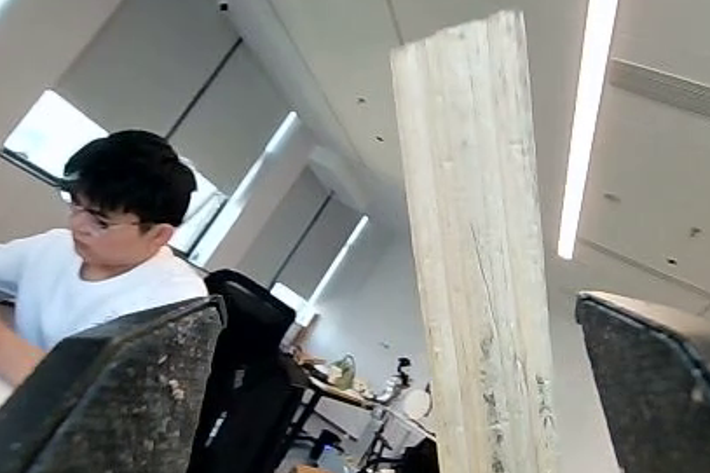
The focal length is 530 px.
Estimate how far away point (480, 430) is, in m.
0.112
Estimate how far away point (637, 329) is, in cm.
7.7
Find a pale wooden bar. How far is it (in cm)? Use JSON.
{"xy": [484, 346], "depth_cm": 11.1}
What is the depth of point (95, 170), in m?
0.957
